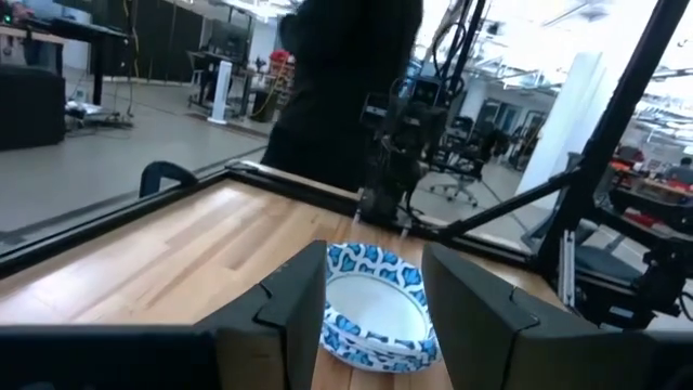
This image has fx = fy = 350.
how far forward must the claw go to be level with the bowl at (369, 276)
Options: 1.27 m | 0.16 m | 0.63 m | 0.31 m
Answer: 0.31 m
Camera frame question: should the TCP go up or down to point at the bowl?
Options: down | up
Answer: down
